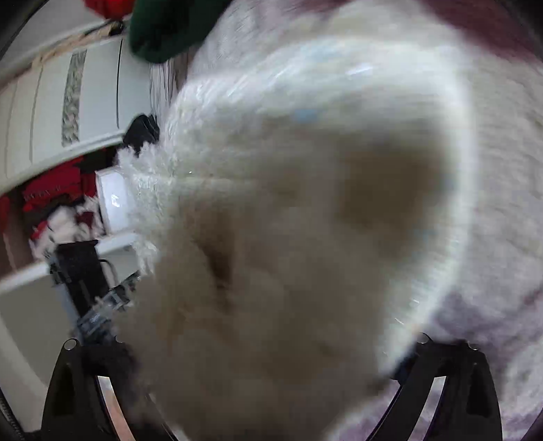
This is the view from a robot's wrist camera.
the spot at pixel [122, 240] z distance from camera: 1214 millimetres
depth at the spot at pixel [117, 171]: 1182 millimetres
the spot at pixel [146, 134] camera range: 683 millimetres
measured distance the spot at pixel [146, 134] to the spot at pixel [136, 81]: 946 millimetres
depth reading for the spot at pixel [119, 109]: 1080 millimetres
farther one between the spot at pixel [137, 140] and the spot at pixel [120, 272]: the spot at pixel [120, 272]
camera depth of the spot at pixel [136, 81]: 1082 millimetres
